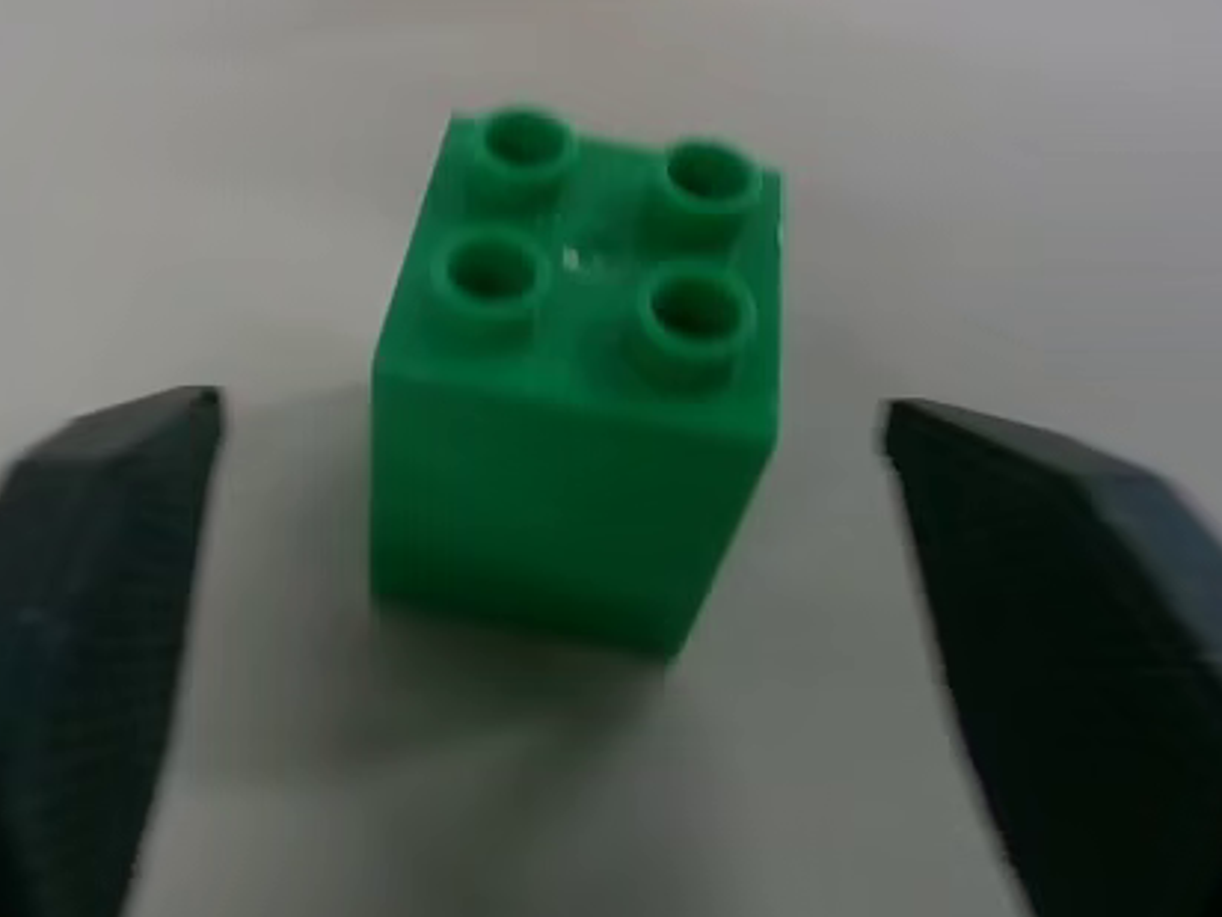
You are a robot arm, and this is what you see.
> From this photo, how wide is the green cube (millimetres)? Just the number.
32
> Give me the longest visible dimension of the green cube. Report lengths in millimetres. Just the number.
47
> From where this photo was taken, how far away is the green cube (millimetres)? Just the number.
95
